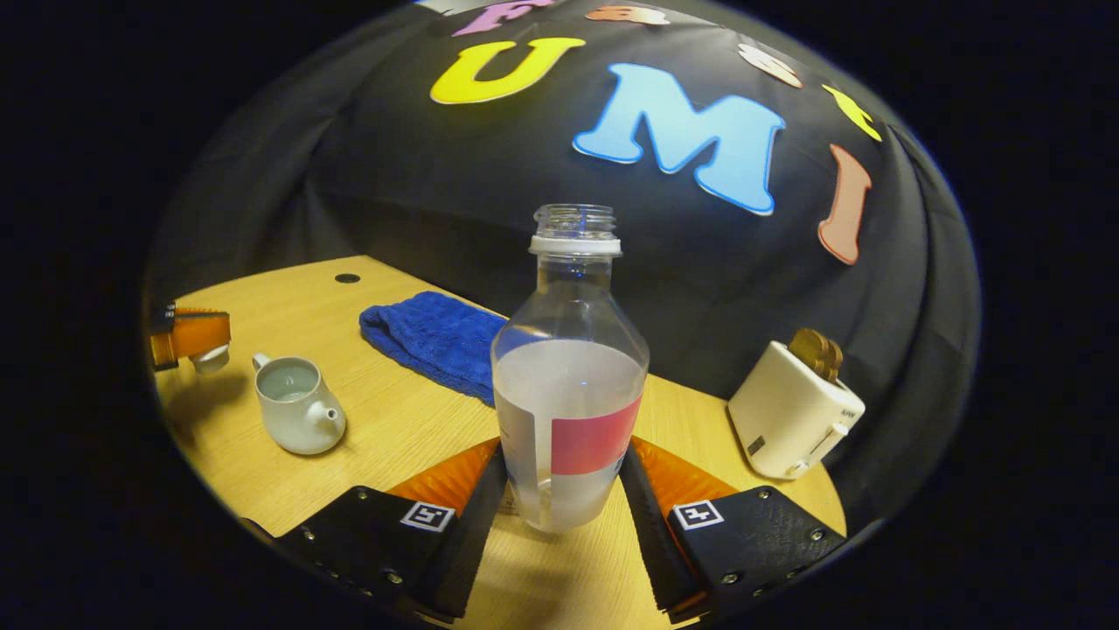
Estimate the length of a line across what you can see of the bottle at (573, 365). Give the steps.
Actual size ≈ 5.0 cm
Edges: (493, 374), (649, 358)
Apparent size = √((649 - 493)² + (374 - 358)²) = 157 px
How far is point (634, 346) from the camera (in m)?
0.086
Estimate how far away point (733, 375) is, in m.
0.454
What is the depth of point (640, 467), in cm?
10.2
